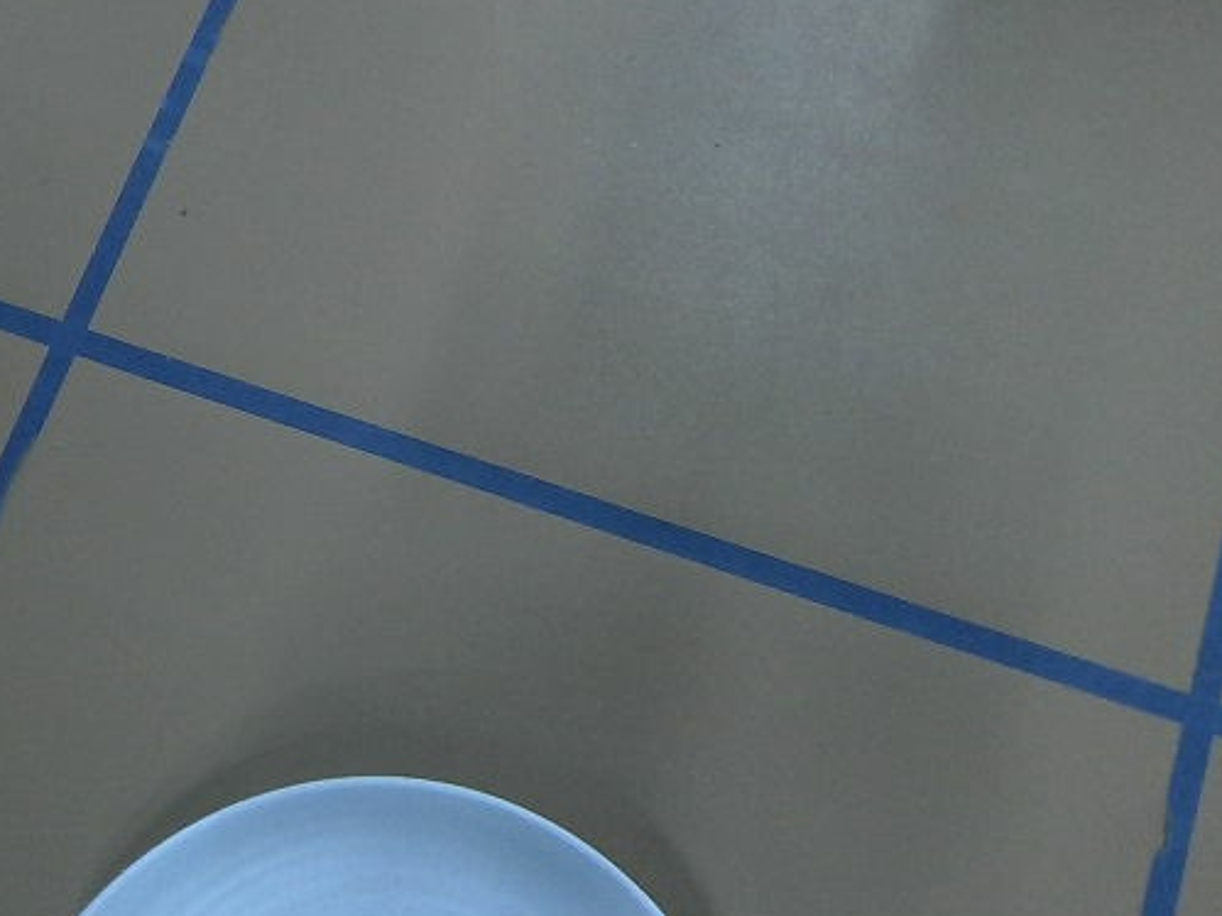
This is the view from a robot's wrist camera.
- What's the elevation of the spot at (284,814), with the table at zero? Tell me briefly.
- Relative to the table, the height of the spot at (284,814) is 16 mm.
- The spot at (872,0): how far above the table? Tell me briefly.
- The spot at (872,0) is 0 mm above the table.
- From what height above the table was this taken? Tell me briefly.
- The lens's height over the table is 384 mm.
